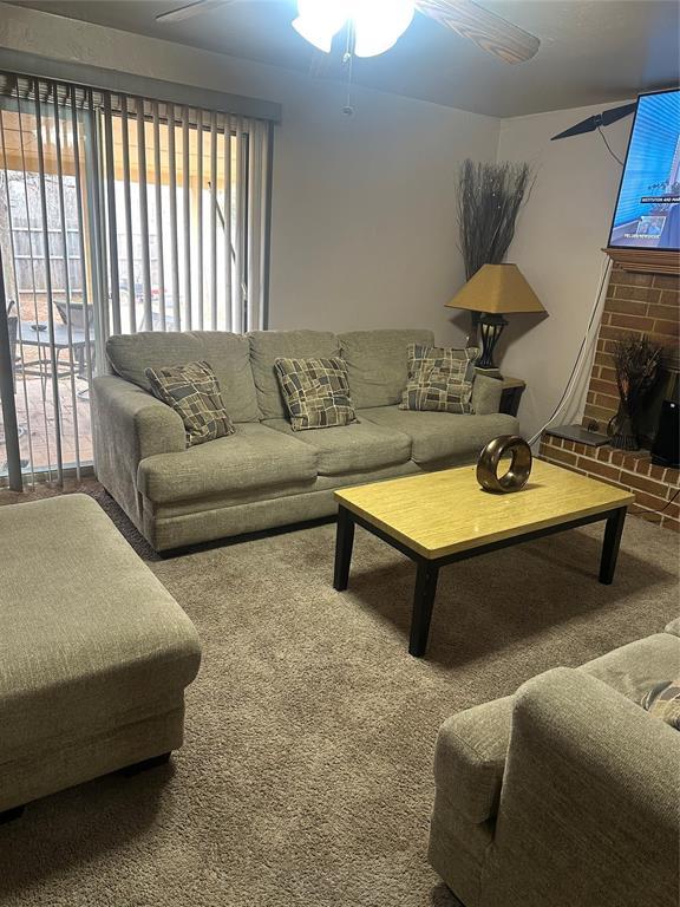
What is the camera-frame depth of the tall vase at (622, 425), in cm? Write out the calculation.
Opposite edges: (620, 400), (623, 449)
Actual size across the view ≈ 30.6 cm
Size in the image = √((623 − 620)² + (449 − 400)²) = 49 px
Focal length ≈ 640 px
Depth = focal length × actual size ÷ size in the image = 640 × 30.6 ÷ 49 = 399.7 cm
